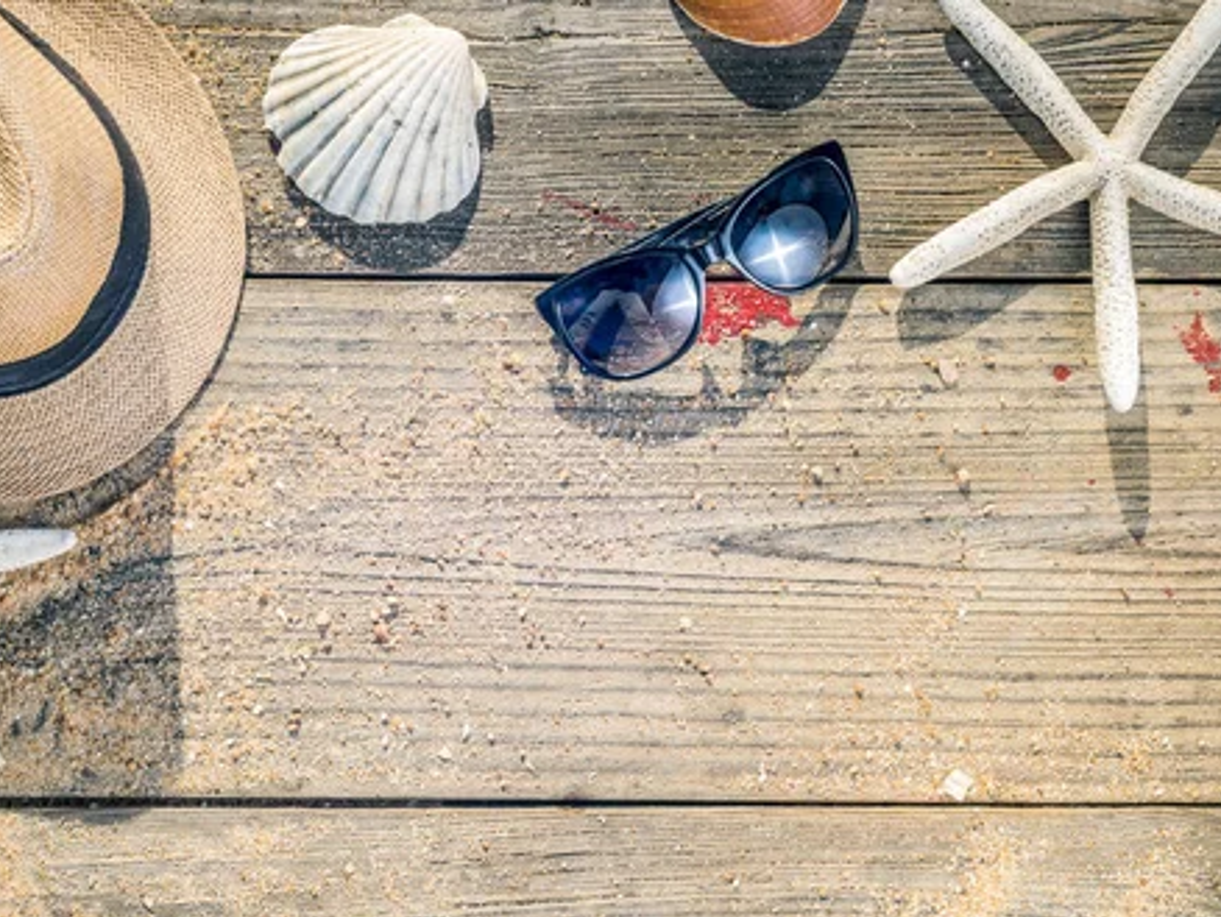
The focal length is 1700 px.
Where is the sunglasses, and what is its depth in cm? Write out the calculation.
Position in the image: (678, 257)
Edge pixels: (564, 344), (854, 190)
Apparent size = sqrt((854 - 564)**2 + (344 - 190)**2) = 328 px
Real size ~ 14.2 cm
Depth = focal length * real size / apparent size = 1700 * 14.2 / 328 = 73.6 cm
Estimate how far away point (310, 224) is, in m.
0.743
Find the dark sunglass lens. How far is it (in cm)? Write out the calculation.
Position in the image: (631, 313)
Edge pixels: (567, 335), (701, 291)
Apparent size = sqrt((701 - 567)**2 + (335 - 291)**2) = 141 px
Real size ~ 6.1 cm
Depth = focal length * real size / apparent size = 1700 * 6.1 / 141 = 73.5 cm
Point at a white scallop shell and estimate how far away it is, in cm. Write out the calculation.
Position in the image: (380, 121)
Edge pixels: (269, 93), (478, 143)
Apparent size = sqrt((478 - 269)**2 + (143 - 93)**2) = 215 px
Real size ~ 8.9 cm
Depth = focal length * real size / apparent size = 1700 * 8.9 / 215 = 70.4 cm
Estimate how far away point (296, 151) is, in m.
0.720
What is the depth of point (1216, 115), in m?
0.764
